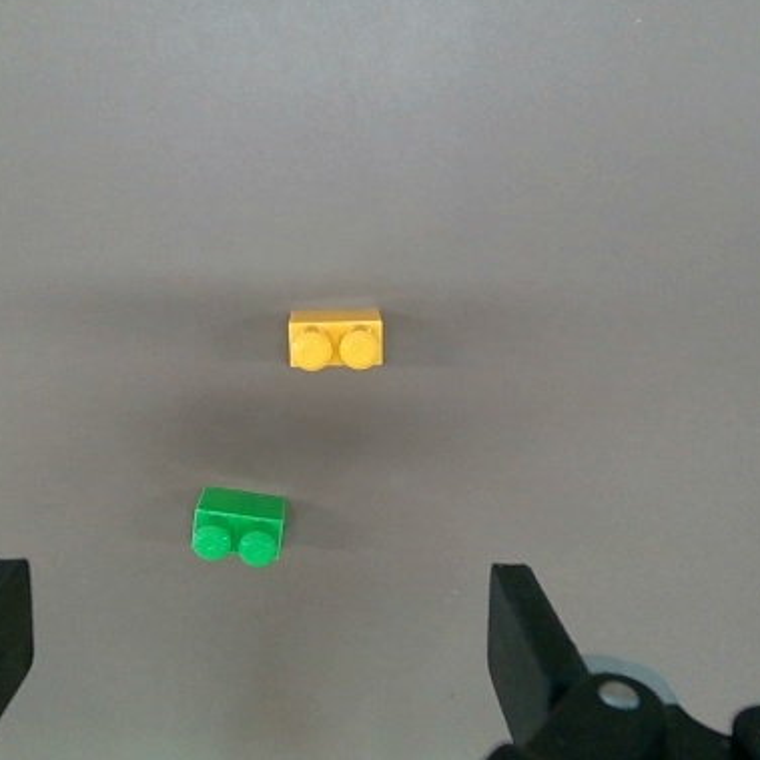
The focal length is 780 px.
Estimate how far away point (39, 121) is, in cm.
52.5
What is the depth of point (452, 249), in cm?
53.9
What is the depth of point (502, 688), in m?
0.148
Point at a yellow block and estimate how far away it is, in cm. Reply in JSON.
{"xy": [331, 337], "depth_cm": 52.0}
